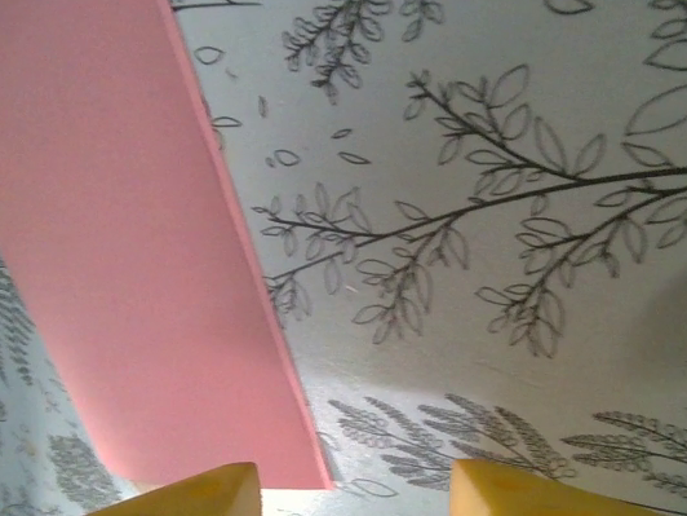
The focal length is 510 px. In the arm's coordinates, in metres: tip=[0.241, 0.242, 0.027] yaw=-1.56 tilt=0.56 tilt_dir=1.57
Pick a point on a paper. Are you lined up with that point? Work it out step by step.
Paper: at (102, 242)
Spot straight below the gripper: (397, 433)
Offset right in the picture ≈ -0.087 m
Offset up in the picture ≈ 0.029 m
Picture right, in the arm's axes = (cos(yaw), sin(yaw)) = (cos(-1.56), sin(-1.56)) = (0.011, -1.000)
Picture up, in the arm's axes = (-sin(yaw), cos(yaw)) = (1.000, 0.011)
Move = offset right × picture right + offset up × picture up = -0.087 × (0.011, -1.000) + 0.029 × (1.000, 0.011) = (0.028, 0.087) m
Target = tip + move = (0.241, 0.242) + (0.028, 0.087) = (0.269, 0.329) m
Length of the move = √(0.028² + 0.087²) = 0.091 m
Lined up (within 0.02 m)? 0.091 ≥ 0.02, so no
